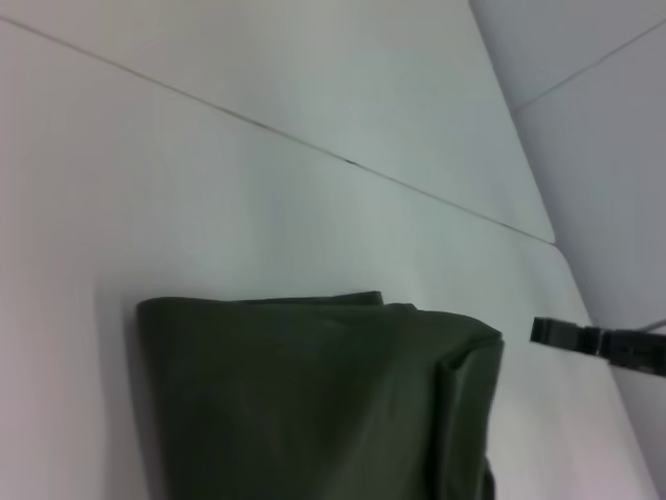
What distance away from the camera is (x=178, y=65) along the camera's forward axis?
0.425 metres

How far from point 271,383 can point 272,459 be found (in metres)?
0.037

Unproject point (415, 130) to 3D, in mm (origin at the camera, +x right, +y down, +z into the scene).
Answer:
(96, -133, 681)

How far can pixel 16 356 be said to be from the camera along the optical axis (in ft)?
0.876

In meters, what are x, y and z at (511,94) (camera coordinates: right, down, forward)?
(0.289, -0.249, 0.994)

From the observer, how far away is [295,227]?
0.449m

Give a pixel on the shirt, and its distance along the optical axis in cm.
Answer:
[312, 395], 32.1 cm

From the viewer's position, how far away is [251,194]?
0.427 metres

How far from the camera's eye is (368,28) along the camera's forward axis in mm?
696

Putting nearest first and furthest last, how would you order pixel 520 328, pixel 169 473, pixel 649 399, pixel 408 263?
pixel 169 473 < pixel 408 263 < pixel 520 328 < pixel 649 399

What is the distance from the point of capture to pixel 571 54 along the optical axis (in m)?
0.935

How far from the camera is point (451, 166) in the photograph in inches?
28.21

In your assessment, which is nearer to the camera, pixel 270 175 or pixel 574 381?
pixel 270 175

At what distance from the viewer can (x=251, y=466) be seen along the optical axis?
0.930ft

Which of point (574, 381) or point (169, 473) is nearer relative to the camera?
point (169, 473)

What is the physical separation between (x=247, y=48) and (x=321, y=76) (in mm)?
92

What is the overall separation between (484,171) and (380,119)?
0.721 feet

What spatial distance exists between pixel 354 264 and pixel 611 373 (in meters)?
0.514
